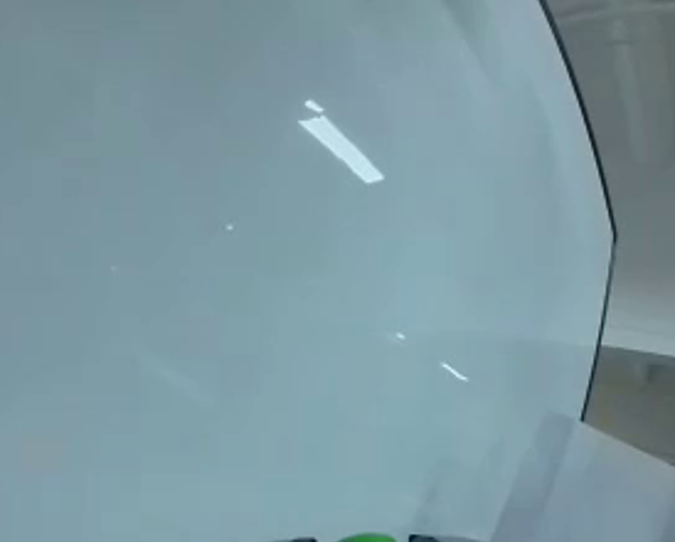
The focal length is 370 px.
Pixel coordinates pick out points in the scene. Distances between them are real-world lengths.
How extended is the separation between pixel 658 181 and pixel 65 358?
3356mm

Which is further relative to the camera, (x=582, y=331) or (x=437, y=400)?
(x=582, y=331)

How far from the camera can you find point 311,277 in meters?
0.156

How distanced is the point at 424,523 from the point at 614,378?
5572 millimetres

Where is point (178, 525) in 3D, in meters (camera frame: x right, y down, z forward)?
(-0.062, 0.091, 0.113)

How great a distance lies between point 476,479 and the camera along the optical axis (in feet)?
0.866

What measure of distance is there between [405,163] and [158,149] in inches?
4.79

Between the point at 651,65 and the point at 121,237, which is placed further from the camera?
the point at 651,65

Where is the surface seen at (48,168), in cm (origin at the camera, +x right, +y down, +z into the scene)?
(-8.3, -3.2, 9.6)

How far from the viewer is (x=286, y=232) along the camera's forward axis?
14.9cm

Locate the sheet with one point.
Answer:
(572,493)

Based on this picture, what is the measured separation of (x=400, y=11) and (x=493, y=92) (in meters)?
0.108

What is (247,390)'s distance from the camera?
0.444 ft

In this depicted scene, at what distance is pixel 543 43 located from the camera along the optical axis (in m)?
0.342

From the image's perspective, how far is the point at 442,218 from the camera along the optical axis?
218mm

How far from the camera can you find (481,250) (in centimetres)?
25.1

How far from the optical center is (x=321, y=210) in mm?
160

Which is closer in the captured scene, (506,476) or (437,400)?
(437,400)
